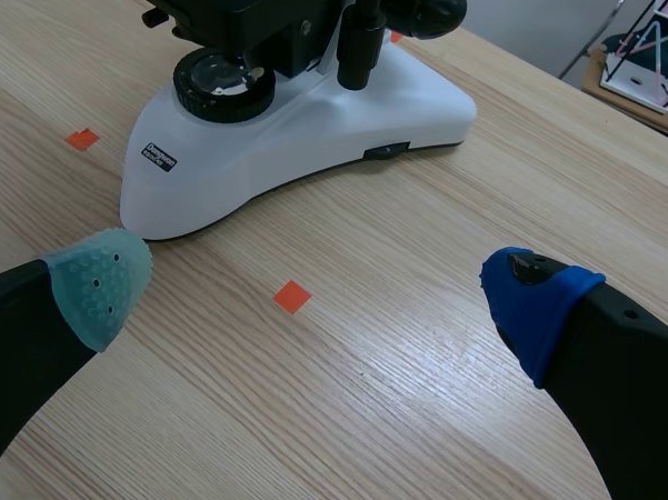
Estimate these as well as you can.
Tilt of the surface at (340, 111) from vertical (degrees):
58 degrees
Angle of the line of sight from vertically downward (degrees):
30 degrees
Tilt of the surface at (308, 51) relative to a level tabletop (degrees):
80 degrees
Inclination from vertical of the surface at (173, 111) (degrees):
56 degrees
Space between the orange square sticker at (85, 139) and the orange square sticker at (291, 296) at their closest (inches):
7.6 inches
